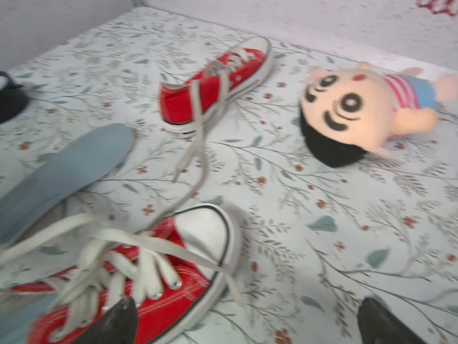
- In your own frame, how far and which ways do you need to move to touch the shoe at x=232, y=74? Use centimetres. Format: JSON Count right and down and forward as positive.
- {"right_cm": -2.9, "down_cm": -6.6, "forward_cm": 32.2}
- Figure out the distance from the fingertips to the blue-grey insole at x=88, y=158. Use centimetres. Format: JSON
- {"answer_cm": 32.1}
